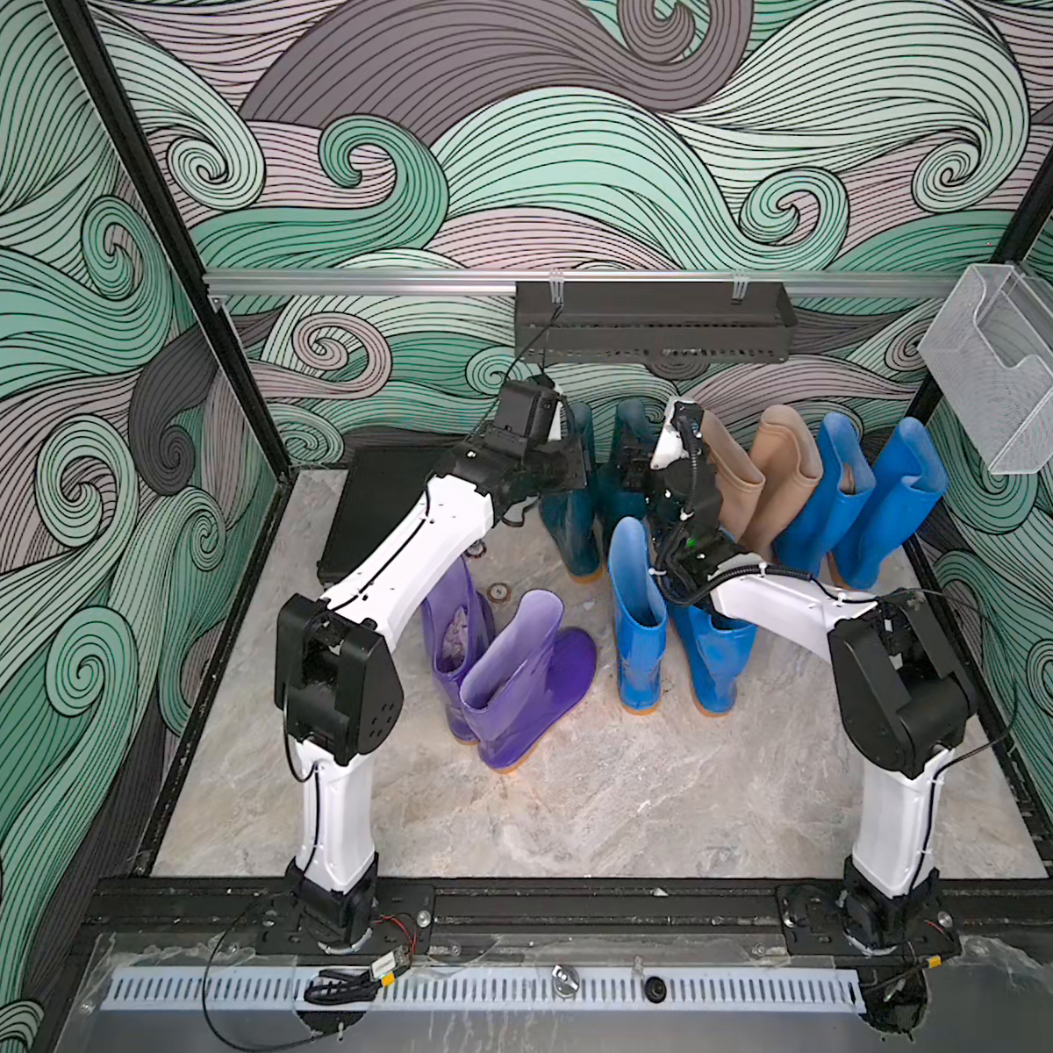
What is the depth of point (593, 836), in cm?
81.2
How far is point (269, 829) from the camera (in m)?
0.818
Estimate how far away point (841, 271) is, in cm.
97.0
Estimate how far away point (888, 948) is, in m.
0.721
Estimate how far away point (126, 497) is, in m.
0.841
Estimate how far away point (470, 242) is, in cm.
95.0
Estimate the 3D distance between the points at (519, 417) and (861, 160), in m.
0.614
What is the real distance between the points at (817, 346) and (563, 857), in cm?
87.8
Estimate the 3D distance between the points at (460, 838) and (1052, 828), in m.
0.792
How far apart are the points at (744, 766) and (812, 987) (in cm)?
24.5
